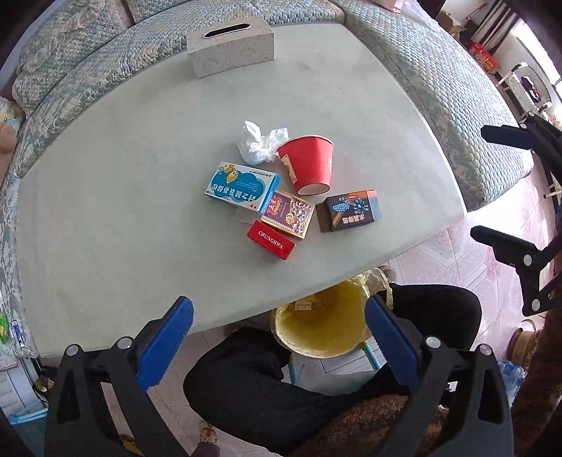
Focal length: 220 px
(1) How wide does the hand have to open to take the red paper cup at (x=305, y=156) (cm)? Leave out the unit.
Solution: 7.4
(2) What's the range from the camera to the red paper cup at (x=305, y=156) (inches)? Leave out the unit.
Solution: 12.4
